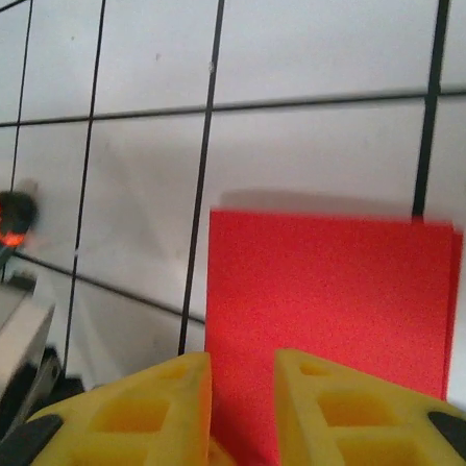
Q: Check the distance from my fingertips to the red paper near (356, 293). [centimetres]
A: It measures 7.0 cm.
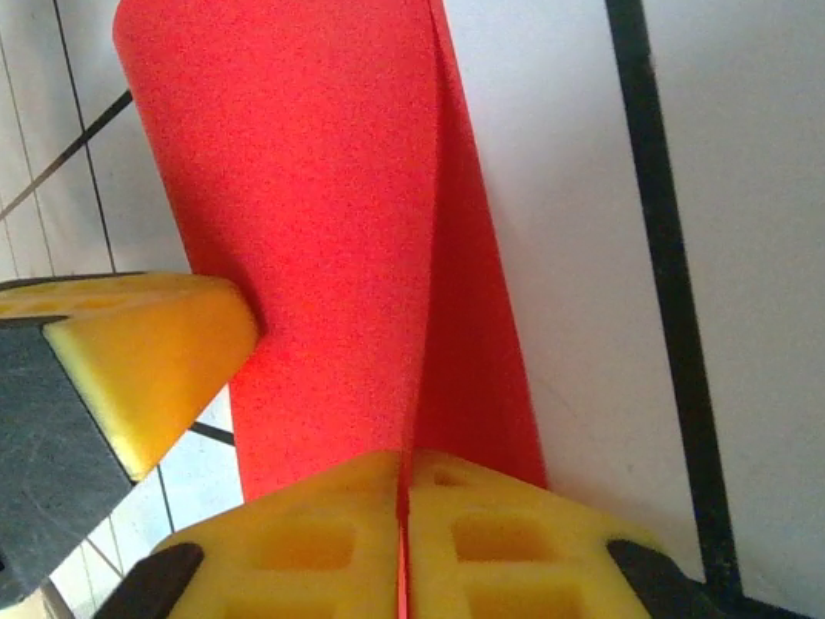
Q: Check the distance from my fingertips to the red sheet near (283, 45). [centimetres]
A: It measures 7.7 cm.
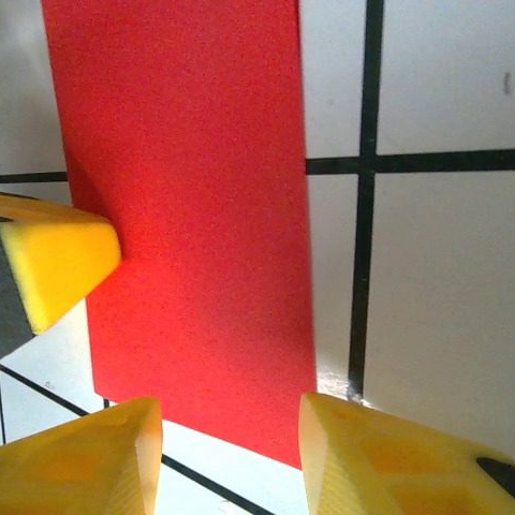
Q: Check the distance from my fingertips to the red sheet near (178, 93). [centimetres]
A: It measures 9.0 cm.
